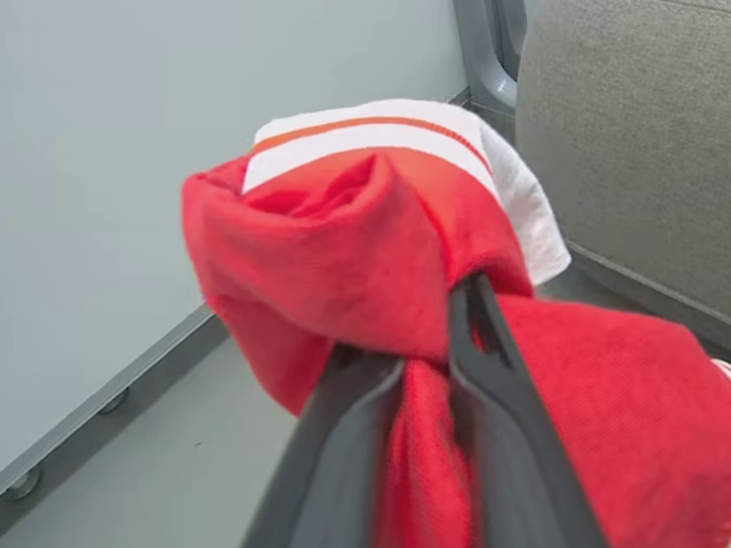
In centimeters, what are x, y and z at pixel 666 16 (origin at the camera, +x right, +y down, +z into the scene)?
(18.2, -15.5, 34.5)

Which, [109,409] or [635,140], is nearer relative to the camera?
[635,140]

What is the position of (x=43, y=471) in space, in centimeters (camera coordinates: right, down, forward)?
(-32.9, 20.2, 65.2)

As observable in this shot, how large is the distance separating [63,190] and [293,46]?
9.49 inches

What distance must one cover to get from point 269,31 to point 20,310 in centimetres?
31.8

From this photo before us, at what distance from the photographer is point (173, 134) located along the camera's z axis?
1.744 ft

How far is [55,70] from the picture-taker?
1.468 ft

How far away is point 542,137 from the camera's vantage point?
45.7 centimetres

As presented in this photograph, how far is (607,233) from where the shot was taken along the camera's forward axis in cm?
46.1

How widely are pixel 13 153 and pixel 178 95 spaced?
134mm

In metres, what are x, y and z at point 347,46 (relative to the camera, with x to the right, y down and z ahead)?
(-0.017, -0.233, 0.612)

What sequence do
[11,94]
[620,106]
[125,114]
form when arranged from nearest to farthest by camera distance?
[620,106]
[11,94]
[125,114]

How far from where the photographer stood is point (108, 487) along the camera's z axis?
0.62 metres

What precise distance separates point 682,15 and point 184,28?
0.37 m

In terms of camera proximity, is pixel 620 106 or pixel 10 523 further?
pixel 10 523

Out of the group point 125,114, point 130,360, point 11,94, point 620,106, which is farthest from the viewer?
point 130,360

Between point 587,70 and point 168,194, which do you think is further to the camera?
point 168,194

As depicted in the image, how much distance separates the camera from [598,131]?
40.6 centimetres

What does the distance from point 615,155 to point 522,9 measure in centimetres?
42.7

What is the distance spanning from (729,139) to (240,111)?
0.41 m

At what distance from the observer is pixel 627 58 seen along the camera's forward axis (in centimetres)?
36.7

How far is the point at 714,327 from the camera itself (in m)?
0.45

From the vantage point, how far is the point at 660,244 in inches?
16.74
